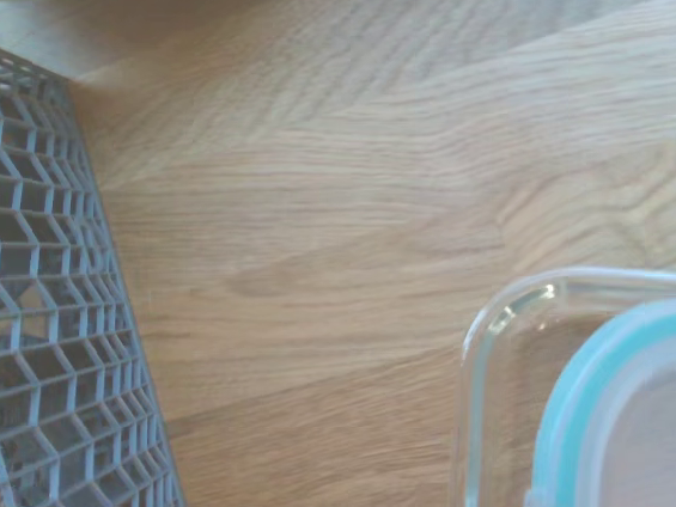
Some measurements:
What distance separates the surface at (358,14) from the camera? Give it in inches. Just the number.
11.3
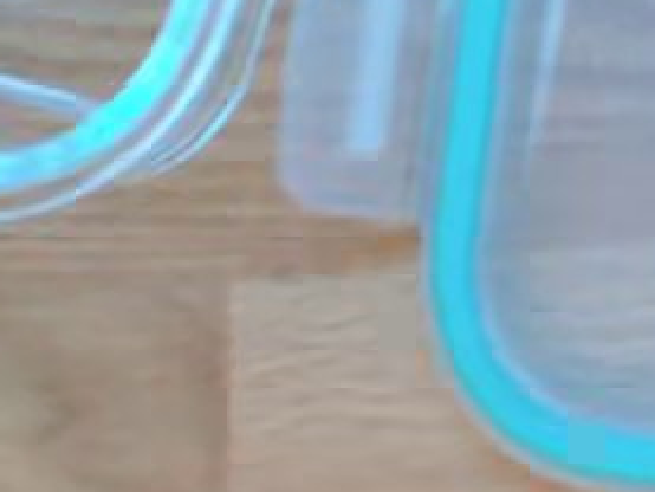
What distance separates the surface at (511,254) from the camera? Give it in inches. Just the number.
9.4
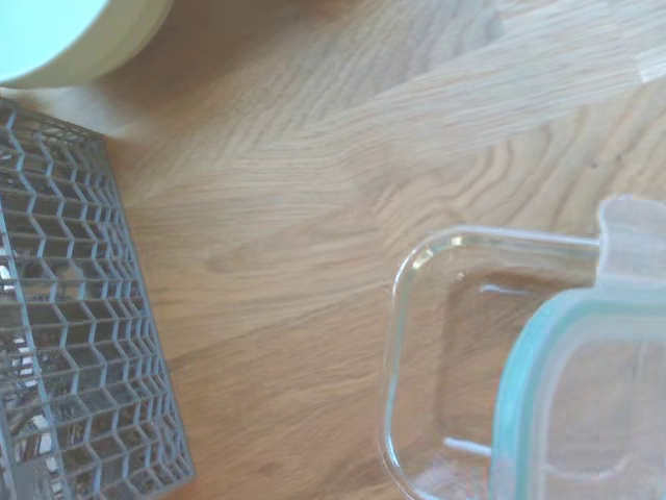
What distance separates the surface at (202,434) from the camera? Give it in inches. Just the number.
14.9
